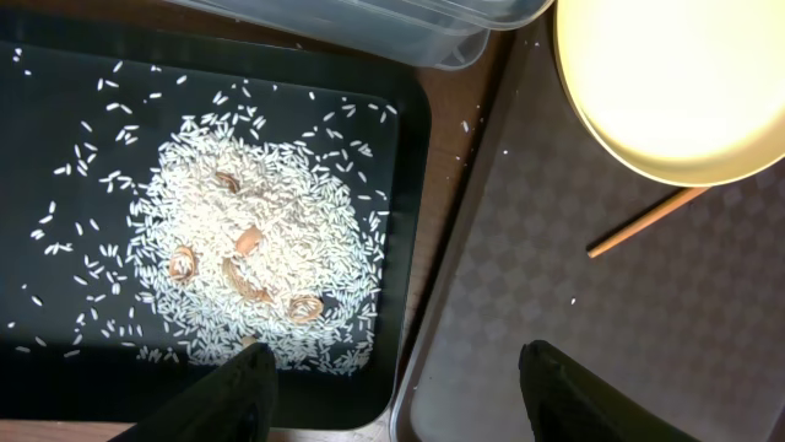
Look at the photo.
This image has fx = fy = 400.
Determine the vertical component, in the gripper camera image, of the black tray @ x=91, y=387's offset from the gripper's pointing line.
Down by 107 mm
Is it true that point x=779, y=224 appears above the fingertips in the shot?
Yes
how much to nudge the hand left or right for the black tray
Left by 168 mm
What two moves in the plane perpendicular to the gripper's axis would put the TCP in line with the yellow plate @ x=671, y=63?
Right by 164 mm; up by 54 mm
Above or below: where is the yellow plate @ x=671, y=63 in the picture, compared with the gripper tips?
Above
